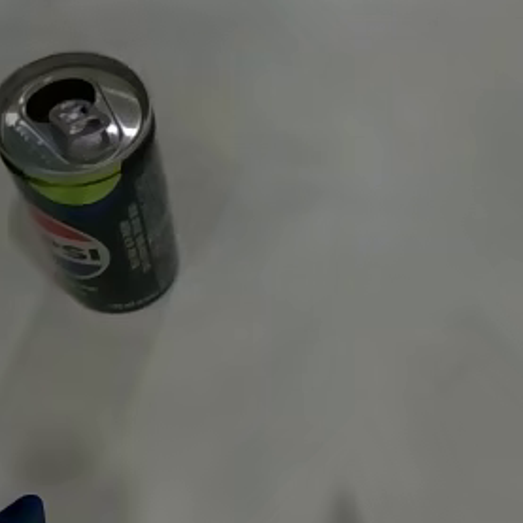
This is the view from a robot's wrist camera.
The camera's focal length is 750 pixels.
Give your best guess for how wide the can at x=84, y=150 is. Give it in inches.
Approx. 1.9 inches

